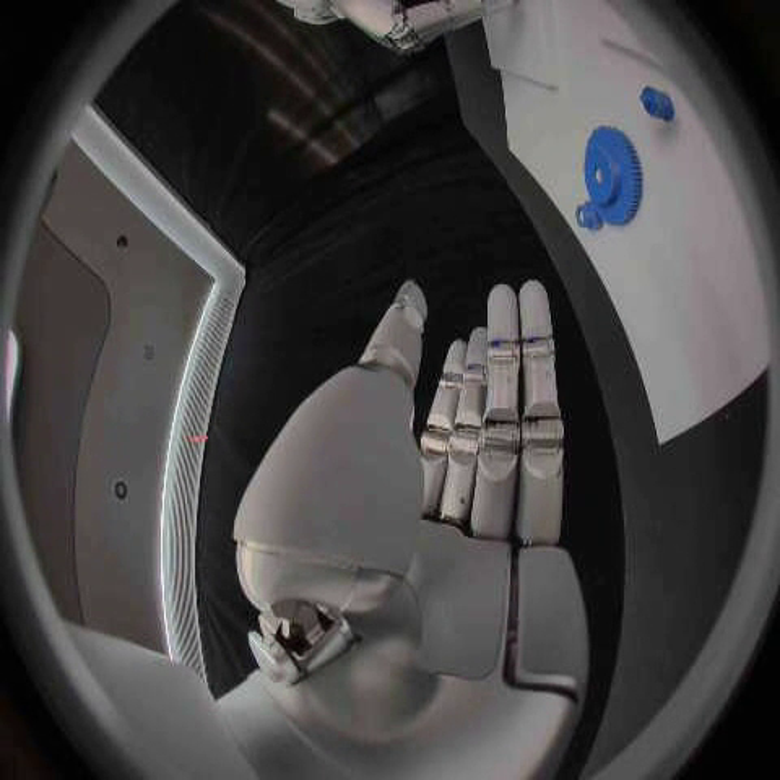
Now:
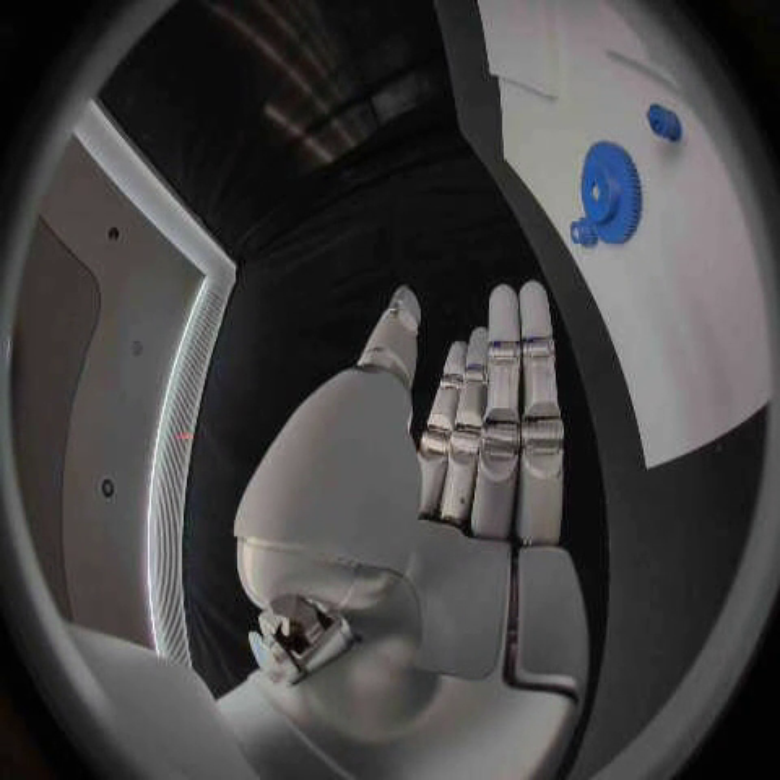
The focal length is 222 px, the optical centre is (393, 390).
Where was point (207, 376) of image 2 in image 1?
[218, 378]
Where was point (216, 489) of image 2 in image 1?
[229, 490]
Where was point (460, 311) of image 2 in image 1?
[469, 303]
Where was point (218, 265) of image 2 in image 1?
[227, 269]
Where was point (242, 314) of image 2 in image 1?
[252, 316]
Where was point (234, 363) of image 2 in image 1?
[245, 364]
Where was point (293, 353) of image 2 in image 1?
[303, 352]
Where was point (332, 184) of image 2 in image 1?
[338, 184]
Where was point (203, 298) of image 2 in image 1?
[214, 301]
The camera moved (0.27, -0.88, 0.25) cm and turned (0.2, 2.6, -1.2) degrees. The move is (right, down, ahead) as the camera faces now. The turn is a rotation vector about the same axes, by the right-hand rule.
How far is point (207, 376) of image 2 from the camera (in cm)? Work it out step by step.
Same point in image 1: (218, 378)
Lens distortion: too large to triangulate
Depth ≈ 138.6 cm
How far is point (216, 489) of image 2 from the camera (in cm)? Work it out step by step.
Same point in image 1: (229, 490)
Lens distortion: too large to triangulate
Depth ≈ 102.6 cm
